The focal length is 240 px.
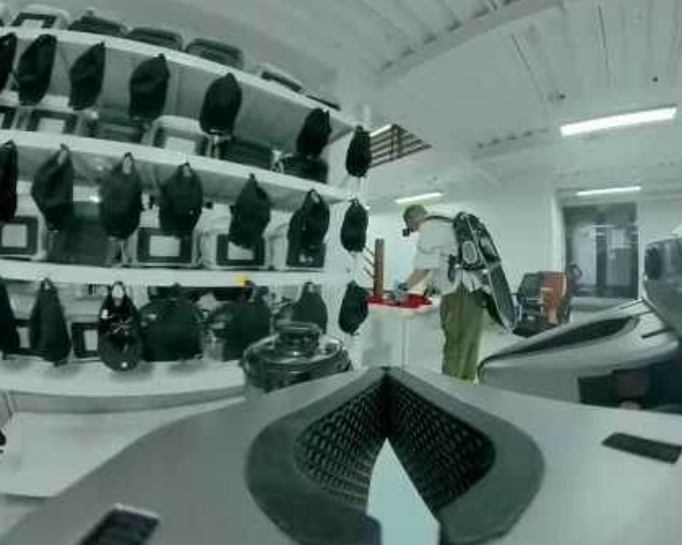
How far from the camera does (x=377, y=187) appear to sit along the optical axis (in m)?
5.316

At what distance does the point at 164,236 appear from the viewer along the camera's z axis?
937 millimetres

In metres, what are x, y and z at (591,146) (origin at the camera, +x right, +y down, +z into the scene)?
(3.369, -1.675, 2.029)

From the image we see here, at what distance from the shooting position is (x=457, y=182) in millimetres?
4414

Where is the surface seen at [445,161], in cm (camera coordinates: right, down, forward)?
(181.3, -196.5, 378.8)

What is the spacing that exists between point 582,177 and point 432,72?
12.374 ft

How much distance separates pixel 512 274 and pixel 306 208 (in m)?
4.102

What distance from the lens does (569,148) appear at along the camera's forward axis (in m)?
2.249

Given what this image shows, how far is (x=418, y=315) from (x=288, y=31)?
2339mm

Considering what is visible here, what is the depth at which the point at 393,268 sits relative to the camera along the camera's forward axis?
5.265m

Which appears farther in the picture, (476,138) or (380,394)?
(476,138)

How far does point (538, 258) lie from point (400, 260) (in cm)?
272.3

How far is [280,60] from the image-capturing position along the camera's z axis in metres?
1.567

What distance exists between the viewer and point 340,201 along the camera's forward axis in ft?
4.175

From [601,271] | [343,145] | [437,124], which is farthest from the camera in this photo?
[601,271]

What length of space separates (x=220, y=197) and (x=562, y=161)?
179.45 inches

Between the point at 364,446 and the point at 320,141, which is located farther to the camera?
the point at 320,141

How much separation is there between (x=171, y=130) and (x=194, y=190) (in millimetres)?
410

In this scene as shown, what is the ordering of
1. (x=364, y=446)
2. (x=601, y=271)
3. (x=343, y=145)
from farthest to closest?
(x=601, y=271), (x=343, y=145), (x=364, y=446)

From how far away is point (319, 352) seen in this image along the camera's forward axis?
0.554 metres

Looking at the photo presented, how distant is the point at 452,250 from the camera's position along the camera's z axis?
4.570 feet

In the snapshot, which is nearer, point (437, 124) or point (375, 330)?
point (375, 330)

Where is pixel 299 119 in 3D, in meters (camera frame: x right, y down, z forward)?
(-0.245, -0.813, 1.178)
